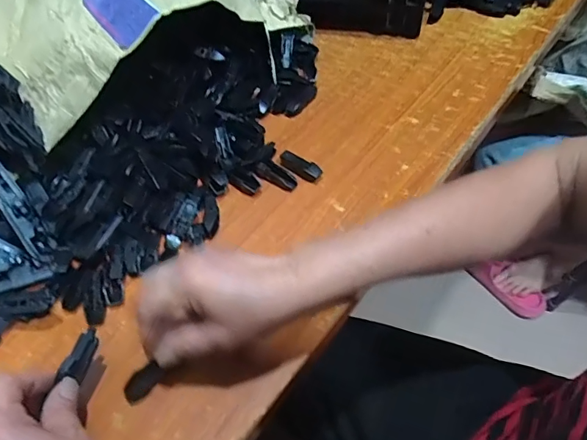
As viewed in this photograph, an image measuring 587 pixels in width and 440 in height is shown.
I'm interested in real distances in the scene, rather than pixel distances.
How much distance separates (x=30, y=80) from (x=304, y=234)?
0.329m

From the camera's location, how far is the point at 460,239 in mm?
330

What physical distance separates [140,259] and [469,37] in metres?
0.514

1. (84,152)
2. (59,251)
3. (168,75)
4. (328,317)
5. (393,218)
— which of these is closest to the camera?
(393,218)

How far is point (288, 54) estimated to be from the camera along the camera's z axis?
22.96 inches

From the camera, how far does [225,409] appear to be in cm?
35.7

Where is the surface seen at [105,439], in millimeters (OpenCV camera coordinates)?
(-145, 168, 347)

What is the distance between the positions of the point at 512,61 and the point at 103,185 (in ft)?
1.696

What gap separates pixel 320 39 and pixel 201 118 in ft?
0.760

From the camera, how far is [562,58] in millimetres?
834

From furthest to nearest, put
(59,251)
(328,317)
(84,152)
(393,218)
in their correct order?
1. (84,152)
2. (59,251)
3. (328,317)
4. (393,218)

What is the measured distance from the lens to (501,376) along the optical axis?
441mm

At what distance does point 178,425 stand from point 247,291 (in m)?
0.127

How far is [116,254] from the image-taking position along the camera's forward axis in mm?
439

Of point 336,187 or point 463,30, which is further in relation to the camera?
point 463,30

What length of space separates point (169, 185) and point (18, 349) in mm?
204

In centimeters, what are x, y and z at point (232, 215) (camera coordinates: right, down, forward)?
(-6.4, -0.5, 47.8)

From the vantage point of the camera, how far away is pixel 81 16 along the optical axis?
0.467 meters

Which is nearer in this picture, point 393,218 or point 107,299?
point 393,218

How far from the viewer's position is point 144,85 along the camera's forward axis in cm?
52.1

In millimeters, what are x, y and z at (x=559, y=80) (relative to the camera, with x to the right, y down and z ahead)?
(386, -202, 657)

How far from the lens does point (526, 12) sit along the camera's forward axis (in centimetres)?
63.8
